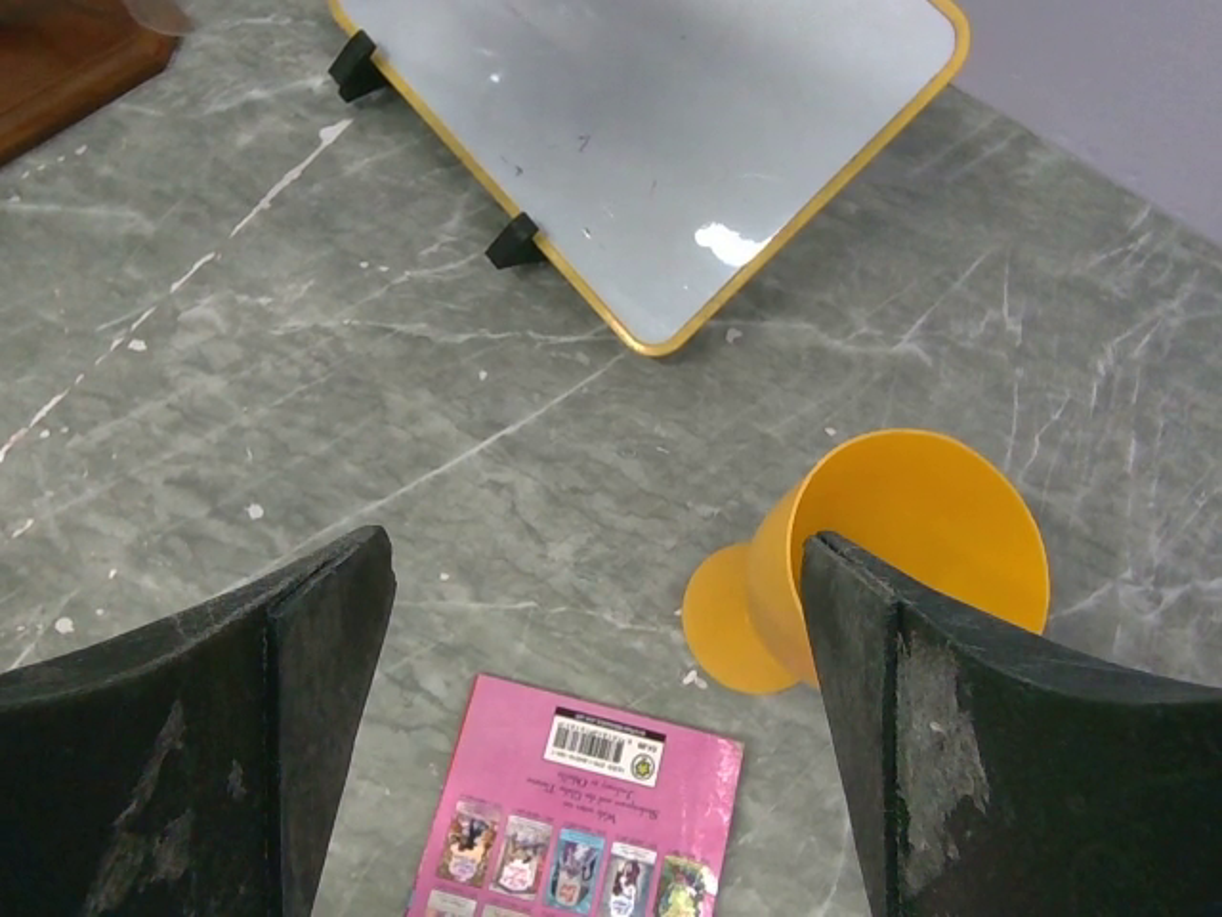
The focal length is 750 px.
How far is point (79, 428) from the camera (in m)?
0.37
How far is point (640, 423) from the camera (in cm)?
40.1
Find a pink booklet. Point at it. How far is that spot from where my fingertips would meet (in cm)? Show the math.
Where the fingertips would meet: pixel (609, 538), depth ~ 14.9 cm
Pink booklet: pixel (592, 810), depth ~ 33.4 cm
Ahead = object depth - fingertip depth = 33.4 - 14.9 = 18.5 cm
Right of the fingertips ~ -1.1 cm
Down from the fingertips ~ 14.3 cm
Distance = sqrt(ahead**2 + right**2 + down**2) = sqrt(18.5**2 + (-1.1)**2 + 14.3**2) = 23.4 cm
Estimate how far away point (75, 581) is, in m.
0.35
